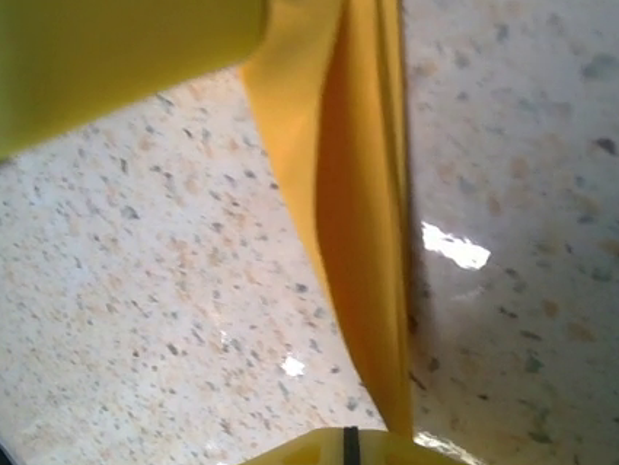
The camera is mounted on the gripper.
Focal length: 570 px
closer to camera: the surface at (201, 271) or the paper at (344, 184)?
The paper at (344, 184), it seems.

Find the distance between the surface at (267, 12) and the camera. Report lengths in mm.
Its depth is about 75 millimeters.

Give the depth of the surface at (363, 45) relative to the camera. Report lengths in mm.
I'd estimate 75 millimeters.

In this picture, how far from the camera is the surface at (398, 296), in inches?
I'd say 3.2 inches.

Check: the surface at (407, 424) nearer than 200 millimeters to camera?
Yes.

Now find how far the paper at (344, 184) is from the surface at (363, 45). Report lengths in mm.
Estimated: 18 millimeters.

